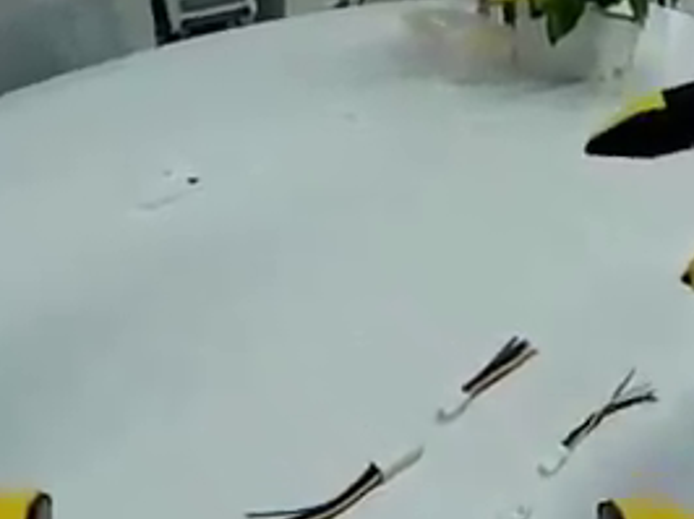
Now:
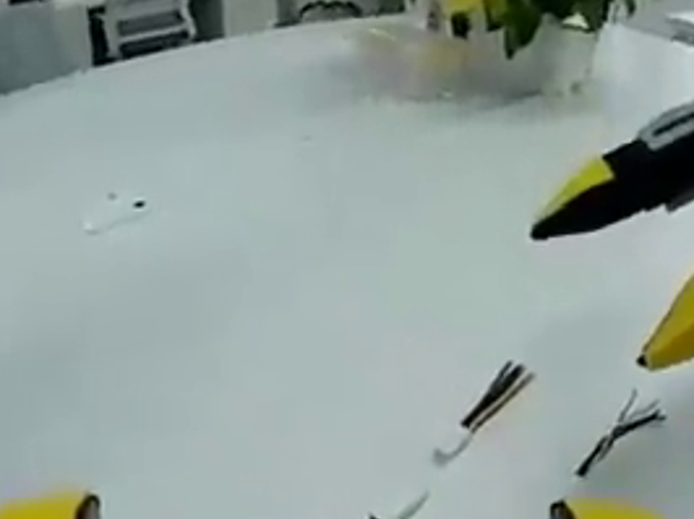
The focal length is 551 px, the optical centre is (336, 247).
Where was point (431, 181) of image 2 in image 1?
[466, 163]
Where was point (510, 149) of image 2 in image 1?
[546, 134]
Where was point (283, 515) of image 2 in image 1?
[294, 457]
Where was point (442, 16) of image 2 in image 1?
[491, 2]
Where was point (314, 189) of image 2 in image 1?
[354, 168]
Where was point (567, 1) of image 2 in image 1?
out of view
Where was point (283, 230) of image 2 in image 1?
[321, 206]
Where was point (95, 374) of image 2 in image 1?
[141, 330]
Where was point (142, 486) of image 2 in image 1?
[175, 427]
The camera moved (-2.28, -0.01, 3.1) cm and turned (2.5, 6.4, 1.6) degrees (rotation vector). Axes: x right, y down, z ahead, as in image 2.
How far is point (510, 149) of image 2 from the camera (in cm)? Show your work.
In image 1: (546, 134)
Lens distortion: too large to triangulate
Depth by eye ≈ 56.4 cm
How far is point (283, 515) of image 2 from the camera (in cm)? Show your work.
In image 1: (294, 457)
Lens distortion: too large to triangulate
Depth by eye ≈ 21.6 cm
